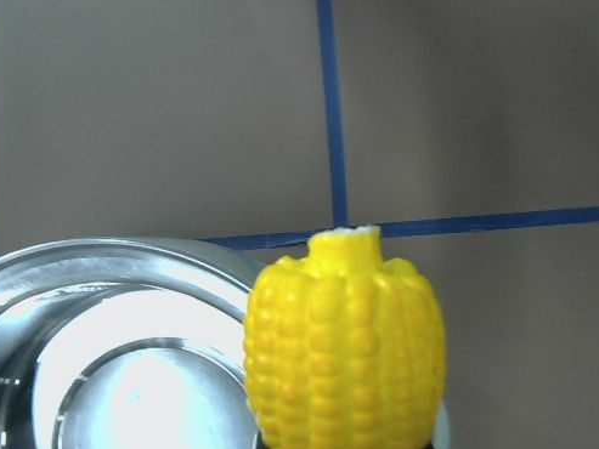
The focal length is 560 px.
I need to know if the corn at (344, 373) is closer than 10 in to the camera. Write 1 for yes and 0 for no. 1
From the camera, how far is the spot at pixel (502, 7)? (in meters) approximately 0.382 m
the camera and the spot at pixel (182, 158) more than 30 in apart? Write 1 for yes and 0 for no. 0
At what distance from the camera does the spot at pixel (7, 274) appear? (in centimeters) approximately 25.3 cm
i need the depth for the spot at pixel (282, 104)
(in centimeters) approximately 38.4 cm
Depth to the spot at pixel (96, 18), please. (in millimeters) approximately 397 mm
